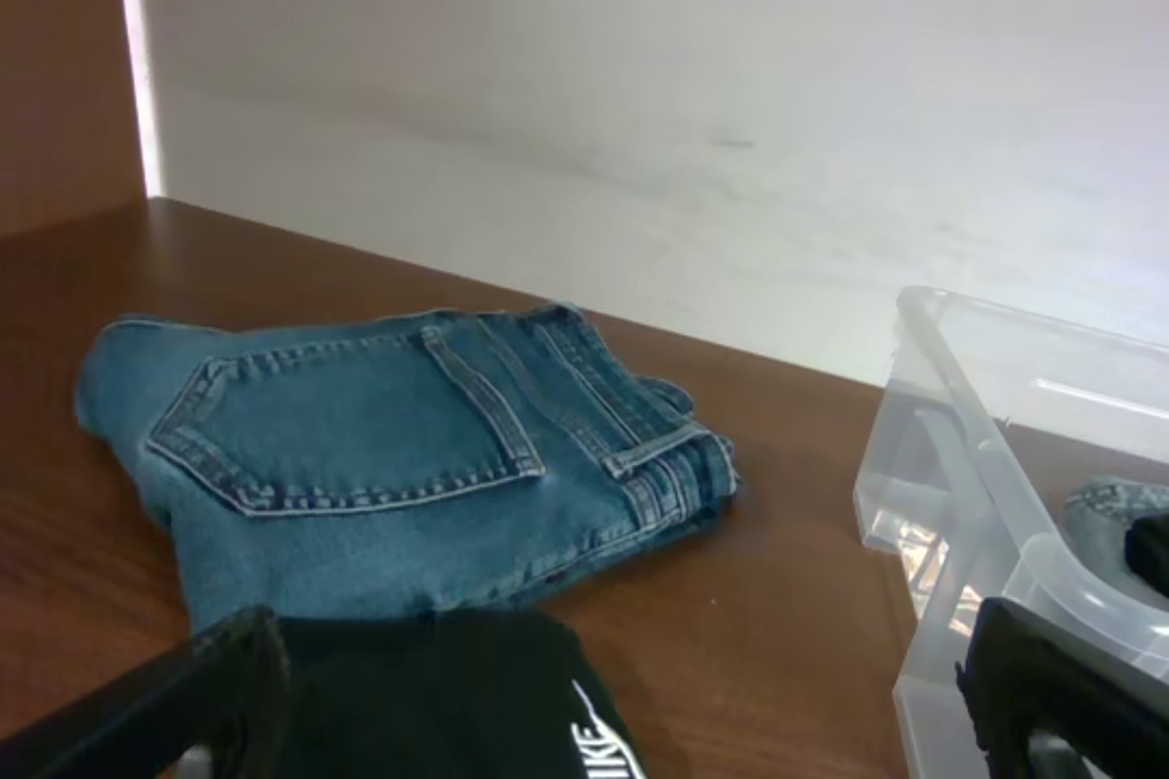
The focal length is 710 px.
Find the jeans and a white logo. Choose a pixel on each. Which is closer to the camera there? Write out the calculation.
Jeans: at (399, 466), depth ≈ 31.0 cm
White logo: at (600, 743), depth ≈ 23.0 cm
Comparison: 23.0 < 31.0
Closer to the camera: white logo
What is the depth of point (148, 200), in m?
0.663
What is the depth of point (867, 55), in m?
0.515
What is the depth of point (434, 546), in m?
0.286
